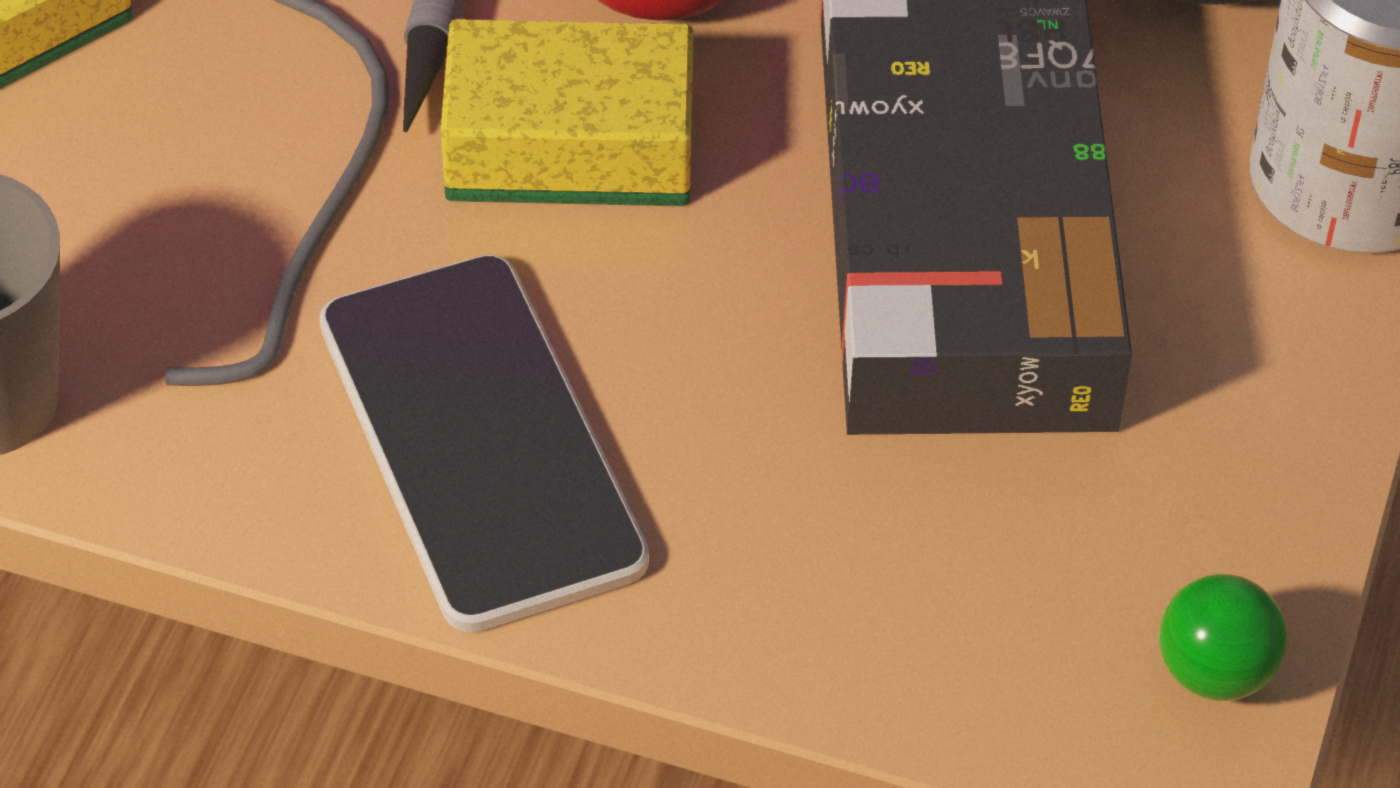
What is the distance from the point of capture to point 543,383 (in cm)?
120.1

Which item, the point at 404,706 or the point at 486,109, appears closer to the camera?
the point at 486,109

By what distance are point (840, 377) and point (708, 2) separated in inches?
6.35

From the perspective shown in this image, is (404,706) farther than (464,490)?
Yes

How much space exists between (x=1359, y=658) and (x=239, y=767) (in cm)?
60.3

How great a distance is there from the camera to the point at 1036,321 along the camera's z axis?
117.6 cm

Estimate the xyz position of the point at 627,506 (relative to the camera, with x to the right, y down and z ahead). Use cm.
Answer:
(-2.4, 3.7, 117.1)

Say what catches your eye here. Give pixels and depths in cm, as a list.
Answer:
- box [972,218]: 120.3 cm

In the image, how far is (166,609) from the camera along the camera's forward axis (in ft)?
3.87

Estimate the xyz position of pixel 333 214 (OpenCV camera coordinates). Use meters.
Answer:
(-0.127, -0.062, 1.251)

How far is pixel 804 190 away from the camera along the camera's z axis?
4.157 ft

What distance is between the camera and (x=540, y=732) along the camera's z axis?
1904 mm

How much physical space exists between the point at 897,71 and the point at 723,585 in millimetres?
202

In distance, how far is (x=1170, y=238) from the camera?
49.43 inches

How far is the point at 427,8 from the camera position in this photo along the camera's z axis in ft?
4.25

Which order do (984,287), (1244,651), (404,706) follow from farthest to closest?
1. (404,706)
2. (984,287)
3. (1244,651)

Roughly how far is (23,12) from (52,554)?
0.696 ft

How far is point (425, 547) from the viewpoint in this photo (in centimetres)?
115.8
